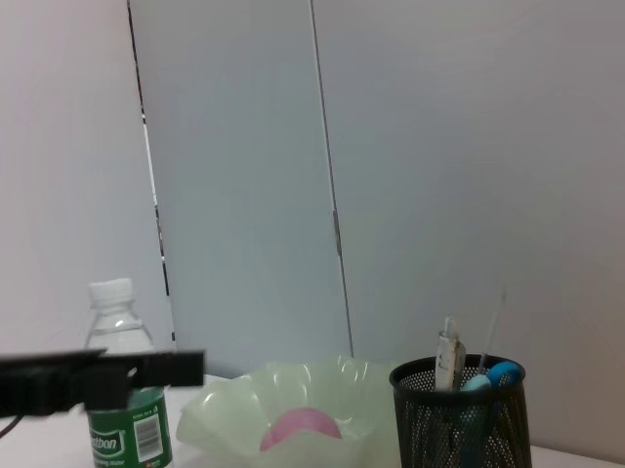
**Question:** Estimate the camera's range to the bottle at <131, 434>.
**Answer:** Approximately 0.448m

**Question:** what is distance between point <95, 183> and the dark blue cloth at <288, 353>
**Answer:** Not in this picture

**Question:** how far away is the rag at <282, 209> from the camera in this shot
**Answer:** No rag visible

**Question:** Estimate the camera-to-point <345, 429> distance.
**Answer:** Approximately 0.564m

